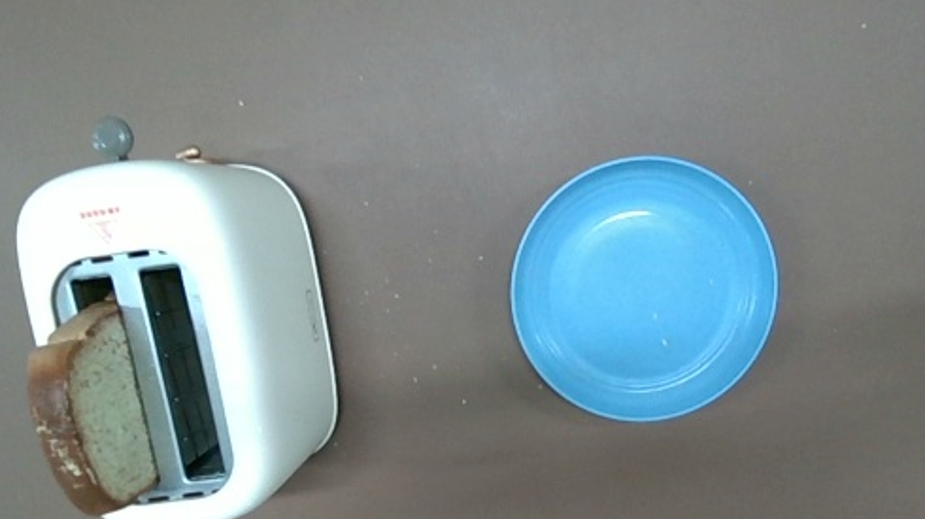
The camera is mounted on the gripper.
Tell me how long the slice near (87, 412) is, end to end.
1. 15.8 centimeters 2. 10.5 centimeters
2
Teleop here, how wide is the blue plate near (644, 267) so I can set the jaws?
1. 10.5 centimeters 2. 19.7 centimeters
2
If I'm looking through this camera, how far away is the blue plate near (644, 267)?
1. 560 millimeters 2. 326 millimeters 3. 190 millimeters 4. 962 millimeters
1
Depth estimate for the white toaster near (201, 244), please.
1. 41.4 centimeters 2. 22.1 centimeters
1
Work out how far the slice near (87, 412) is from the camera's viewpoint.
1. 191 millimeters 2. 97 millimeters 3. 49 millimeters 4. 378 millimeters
4
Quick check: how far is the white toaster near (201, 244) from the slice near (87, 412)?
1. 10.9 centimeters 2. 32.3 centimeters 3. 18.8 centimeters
1
